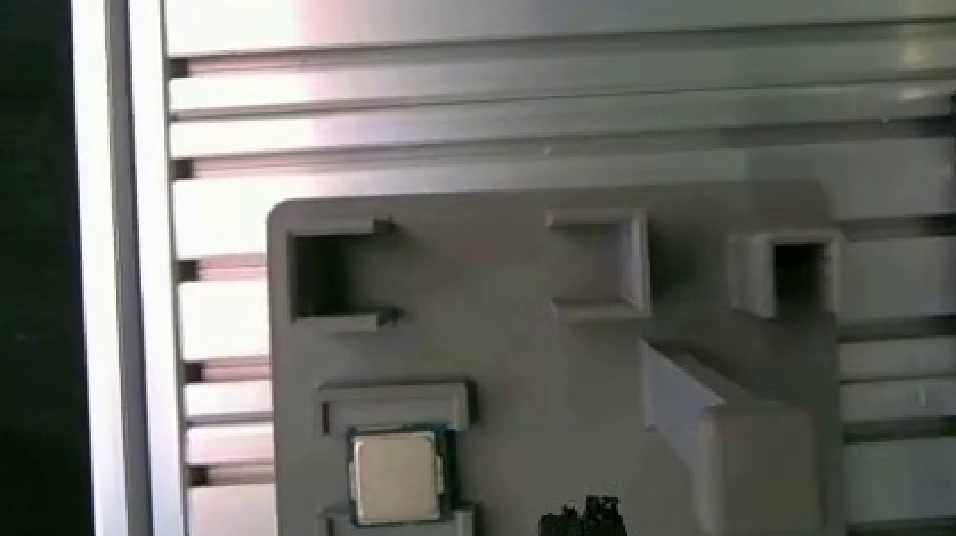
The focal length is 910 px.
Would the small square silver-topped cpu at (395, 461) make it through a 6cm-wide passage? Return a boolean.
True
